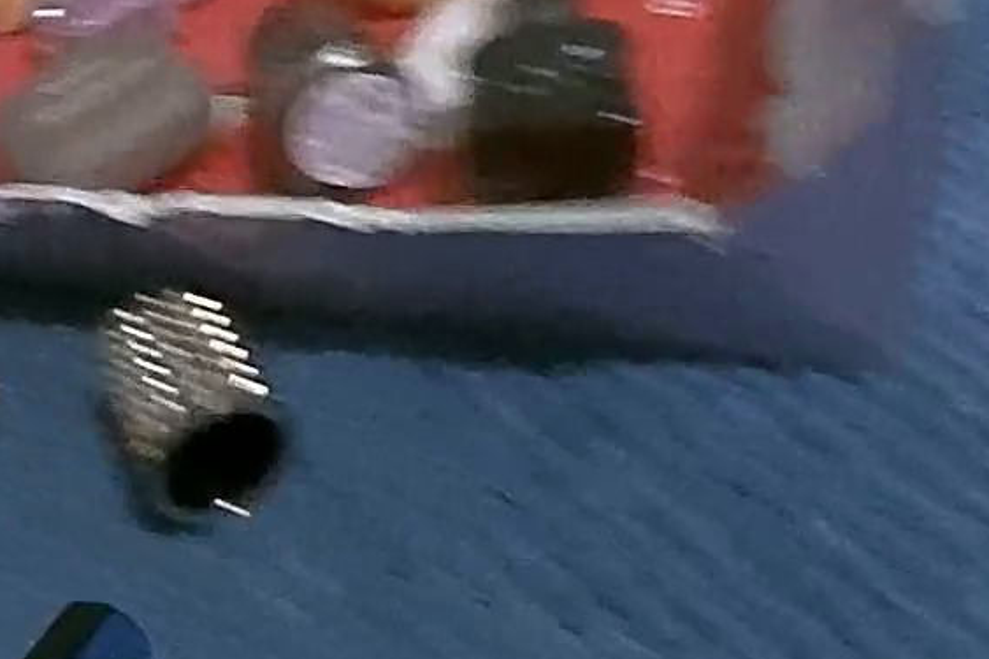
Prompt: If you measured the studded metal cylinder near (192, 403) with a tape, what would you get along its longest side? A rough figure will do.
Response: Probably 4 cm.

